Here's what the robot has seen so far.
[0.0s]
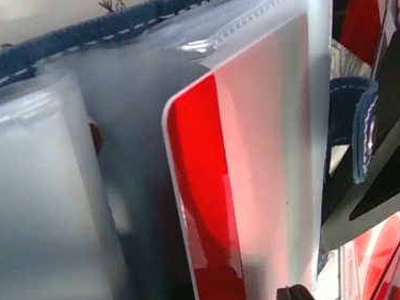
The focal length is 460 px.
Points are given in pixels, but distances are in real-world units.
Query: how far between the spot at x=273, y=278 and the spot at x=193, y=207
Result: About 0.039 m
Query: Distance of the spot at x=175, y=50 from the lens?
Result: About 0.072 m
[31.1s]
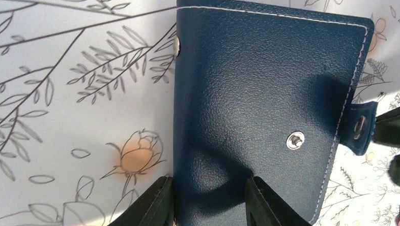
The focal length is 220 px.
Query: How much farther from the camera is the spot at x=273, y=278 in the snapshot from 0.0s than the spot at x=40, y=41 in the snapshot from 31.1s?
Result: 0.034 m
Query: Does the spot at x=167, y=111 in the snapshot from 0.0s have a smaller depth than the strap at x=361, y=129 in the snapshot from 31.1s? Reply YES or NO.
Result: YES
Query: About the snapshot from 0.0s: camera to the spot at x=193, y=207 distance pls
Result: About 0.076 m
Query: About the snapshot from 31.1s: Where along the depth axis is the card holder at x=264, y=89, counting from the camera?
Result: About 0.081 m
